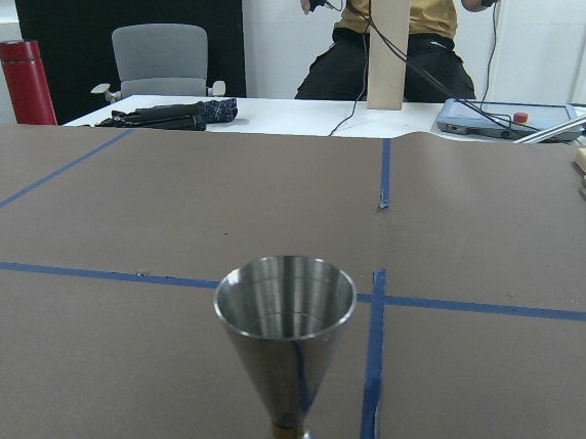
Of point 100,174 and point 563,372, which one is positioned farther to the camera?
point 100,174

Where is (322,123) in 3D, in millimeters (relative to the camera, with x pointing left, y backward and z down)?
(-71, -1158, -234)

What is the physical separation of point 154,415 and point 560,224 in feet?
1.288

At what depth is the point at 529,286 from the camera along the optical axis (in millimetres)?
358

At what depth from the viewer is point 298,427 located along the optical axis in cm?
18.3

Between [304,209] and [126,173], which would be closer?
[304,209]

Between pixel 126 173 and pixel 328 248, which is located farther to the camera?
pixel 126 173

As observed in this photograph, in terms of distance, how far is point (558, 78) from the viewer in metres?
2.342

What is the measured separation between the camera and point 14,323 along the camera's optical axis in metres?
0.335

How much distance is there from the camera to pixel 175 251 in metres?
0.419

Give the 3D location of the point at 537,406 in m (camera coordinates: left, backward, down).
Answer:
(-0.134, -0.256, 0.103)

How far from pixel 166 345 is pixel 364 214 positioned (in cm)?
24.1

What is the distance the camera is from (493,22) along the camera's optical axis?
7.485ft

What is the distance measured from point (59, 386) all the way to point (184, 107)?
87.6cm

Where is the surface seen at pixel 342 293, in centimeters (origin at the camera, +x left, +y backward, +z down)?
(-1.7, -16.6, 2.6)

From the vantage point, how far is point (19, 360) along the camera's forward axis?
30.1cm

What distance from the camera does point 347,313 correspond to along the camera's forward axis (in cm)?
14.7

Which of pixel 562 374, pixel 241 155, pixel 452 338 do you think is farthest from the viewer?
pixel 241 155

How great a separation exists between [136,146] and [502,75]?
2.218m

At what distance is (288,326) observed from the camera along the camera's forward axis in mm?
178

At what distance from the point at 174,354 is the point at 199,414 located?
5.4 cm

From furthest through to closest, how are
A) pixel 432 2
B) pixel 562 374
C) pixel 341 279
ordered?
1. pixel 432 2
2. pixel 562 374
3. pixel 341 279

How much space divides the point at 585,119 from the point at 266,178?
2.477 ft
